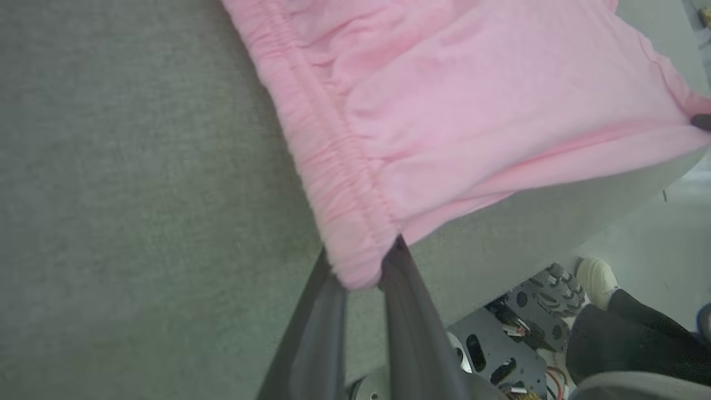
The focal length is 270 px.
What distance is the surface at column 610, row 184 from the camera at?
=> 22.3cm
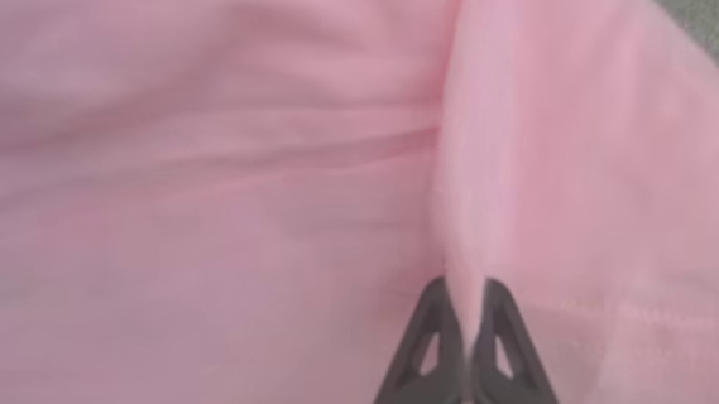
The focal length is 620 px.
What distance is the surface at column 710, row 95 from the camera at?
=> 13.4cm
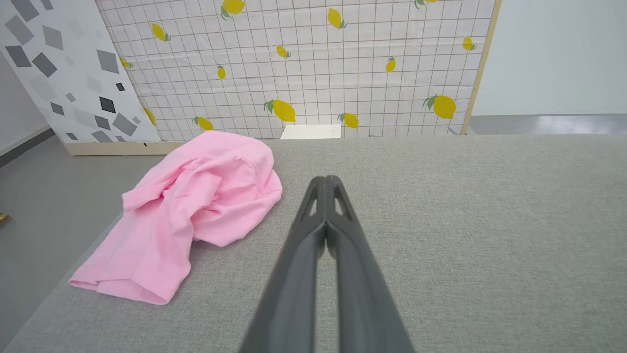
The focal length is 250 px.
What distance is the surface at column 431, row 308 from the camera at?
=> 20.2cm
